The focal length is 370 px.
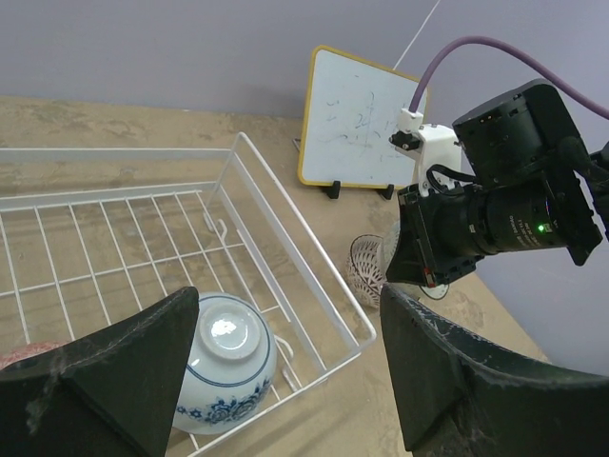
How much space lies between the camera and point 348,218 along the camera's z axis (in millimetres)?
636

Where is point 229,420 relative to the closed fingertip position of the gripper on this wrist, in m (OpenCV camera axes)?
(-0.052, 0.117, 0.128)

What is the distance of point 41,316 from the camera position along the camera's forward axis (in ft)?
1.042

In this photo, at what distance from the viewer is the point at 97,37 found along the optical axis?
0.470m

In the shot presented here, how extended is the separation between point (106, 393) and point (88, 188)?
0.416m

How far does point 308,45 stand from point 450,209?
475 mm

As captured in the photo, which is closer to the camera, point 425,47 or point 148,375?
point 148,375

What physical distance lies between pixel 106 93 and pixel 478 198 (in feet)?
1.692

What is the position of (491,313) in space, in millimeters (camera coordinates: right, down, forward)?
(325, 146, 657)

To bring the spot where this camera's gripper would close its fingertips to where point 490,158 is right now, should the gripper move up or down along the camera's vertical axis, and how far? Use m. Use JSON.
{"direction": "up", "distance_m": 0.078}

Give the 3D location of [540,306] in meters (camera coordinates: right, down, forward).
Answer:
(0.423, 0.136, 0.672)

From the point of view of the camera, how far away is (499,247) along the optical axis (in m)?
0.301

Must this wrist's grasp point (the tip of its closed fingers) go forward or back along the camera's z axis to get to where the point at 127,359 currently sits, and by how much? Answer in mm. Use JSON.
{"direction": "back", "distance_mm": 60}

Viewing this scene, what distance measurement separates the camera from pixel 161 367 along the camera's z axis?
0.109m

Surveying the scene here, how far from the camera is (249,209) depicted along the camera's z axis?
20.95 inches

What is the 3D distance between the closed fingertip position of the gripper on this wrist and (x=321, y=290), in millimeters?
197

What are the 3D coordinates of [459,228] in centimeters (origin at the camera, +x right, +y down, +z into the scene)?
(13.0, -0.2, 32.1)

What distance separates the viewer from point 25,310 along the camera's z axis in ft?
1.032

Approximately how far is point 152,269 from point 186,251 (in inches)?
1.86

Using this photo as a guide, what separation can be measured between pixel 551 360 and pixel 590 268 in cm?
18.5

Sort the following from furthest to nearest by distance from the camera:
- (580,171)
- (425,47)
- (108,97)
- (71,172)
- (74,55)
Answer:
1. (425,47)
2. (108,97)
3. (74,55)
4. (71,172)
5. (580,171)

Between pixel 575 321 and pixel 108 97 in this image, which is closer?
pixel 108 97

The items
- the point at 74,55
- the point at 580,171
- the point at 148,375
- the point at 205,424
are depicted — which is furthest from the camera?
the point at 74,55

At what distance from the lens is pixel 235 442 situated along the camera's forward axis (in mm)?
326

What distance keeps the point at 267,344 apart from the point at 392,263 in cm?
18.2

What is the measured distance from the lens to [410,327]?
0.350 feet
